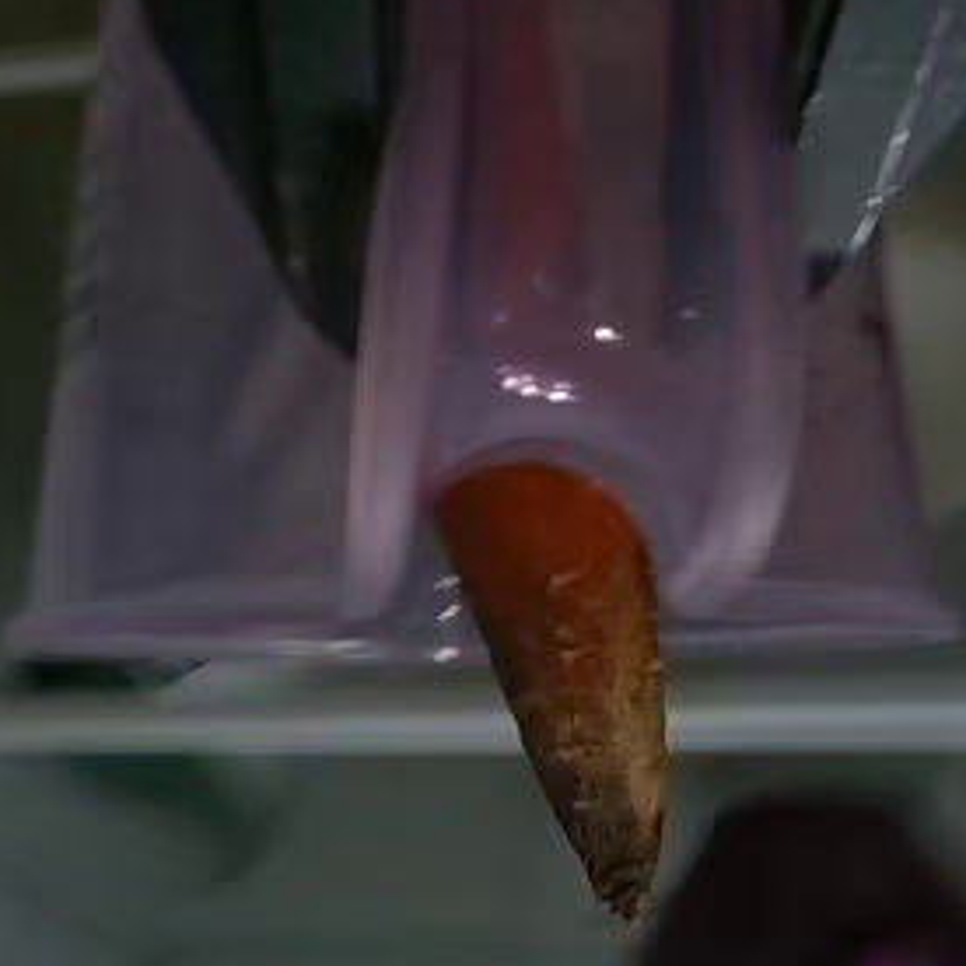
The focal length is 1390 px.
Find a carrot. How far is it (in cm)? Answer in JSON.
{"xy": [561, 645], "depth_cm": 7.0}
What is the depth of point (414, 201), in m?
0.071
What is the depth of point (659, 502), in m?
0.076
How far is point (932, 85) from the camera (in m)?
0.071
